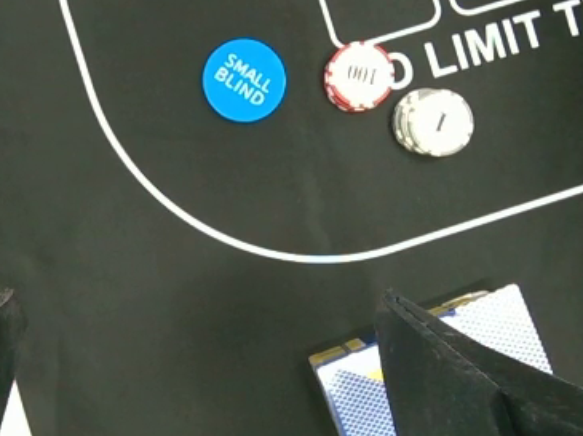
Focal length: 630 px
[request] Excluding the object nearer the left edge of the view, which one remains, the white chip seen at (360,69) or the blue button seen at (243,74)?
[reply] the white chip
[request] Which direction, as seen by the camera, would carry the blue button seen at (243,74) away from the white chip seen at (360,69) rather than toward it: right or left?
[reply] left
